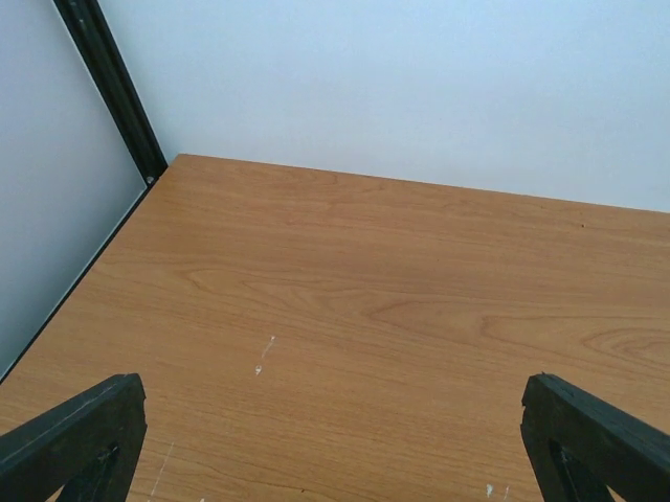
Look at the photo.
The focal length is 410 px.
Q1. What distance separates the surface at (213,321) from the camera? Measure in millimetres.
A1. Around 398 mm

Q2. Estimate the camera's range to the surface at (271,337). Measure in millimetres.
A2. Around 385 mm

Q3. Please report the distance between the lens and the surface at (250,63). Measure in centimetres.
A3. Around 45.6 cm

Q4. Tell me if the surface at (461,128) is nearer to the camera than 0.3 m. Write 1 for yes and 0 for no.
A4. 0

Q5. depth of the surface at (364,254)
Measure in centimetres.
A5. Around 44.9 cm

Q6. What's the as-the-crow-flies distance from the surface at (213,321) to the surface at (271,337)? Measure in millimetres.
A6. Around 62 mm

